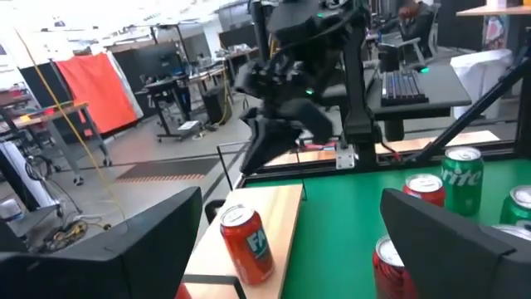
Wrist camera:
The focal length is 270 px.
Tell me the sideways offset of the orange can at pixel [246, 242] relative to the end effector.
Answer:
left: 4.3 cm
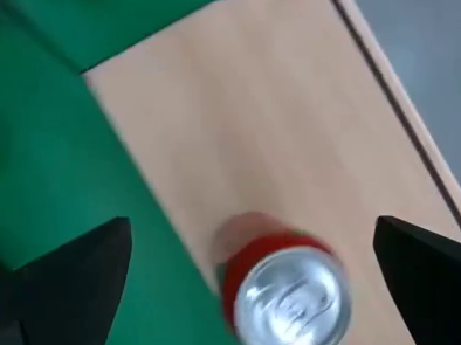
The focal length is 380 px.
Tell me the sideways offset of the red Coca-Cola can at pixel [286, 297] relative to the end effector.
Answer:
right: 1.6 cm
